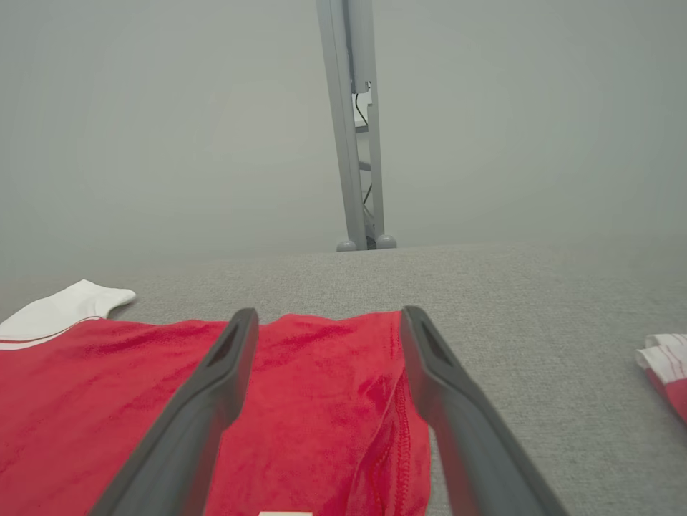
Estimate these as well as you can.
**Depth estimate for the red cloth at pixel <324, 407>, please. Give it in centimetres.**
19.7 centimetres

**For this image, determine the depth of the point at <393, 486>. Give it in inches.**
5.9 inches

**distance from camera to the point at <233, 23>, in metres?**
0.541 metres

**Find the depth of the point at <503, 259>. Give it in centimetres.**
33.9 centimetres

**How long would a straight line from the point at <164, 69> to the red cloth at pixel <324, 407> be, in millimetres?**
607 millimetres

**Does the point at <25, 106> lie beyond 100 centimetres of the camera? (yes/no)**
no

